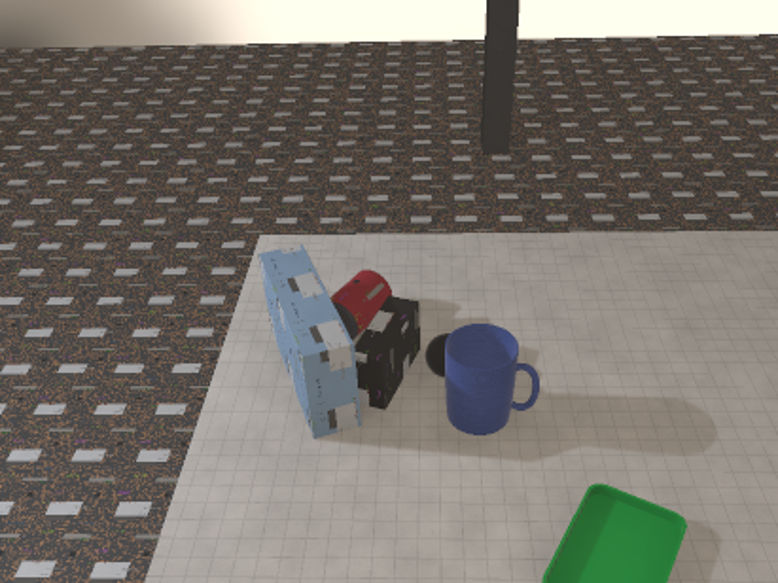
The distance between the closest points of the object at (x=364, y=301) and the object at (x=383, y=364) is 3.8 cm.
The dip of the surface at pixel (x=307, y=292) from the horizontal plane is 0 degrees.
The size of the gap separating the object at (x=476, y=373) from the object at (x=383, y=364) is 7.8 cm.
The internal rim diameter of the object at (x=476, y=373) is 9.4 cm.
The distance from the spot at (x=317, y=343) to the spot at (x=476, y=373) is 20.7 cm.
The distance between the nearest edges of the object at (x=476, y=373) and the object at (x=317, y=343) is 11.9 cm.
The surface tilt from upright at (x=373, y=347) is 89 degrees.
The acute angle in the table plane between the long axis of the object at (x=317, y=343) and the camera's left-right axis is 70 degrees.
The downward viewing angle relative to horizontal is 35 degrees.
